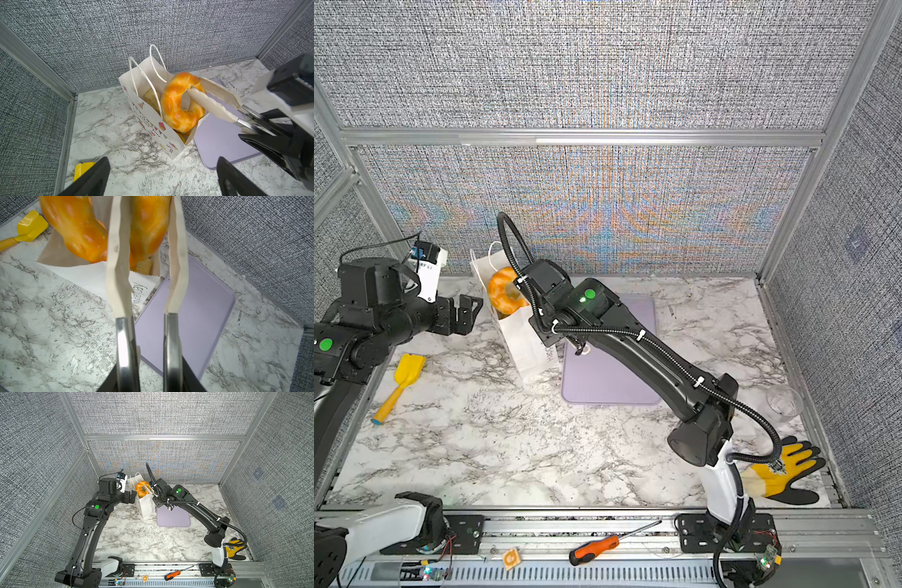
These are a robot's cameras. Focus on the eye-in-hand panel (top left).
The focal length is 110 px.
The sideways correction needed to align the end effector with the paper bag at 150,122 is 1.1 inches left.
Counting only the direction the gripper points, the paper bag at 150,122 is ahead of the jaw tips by 6.8 inches.
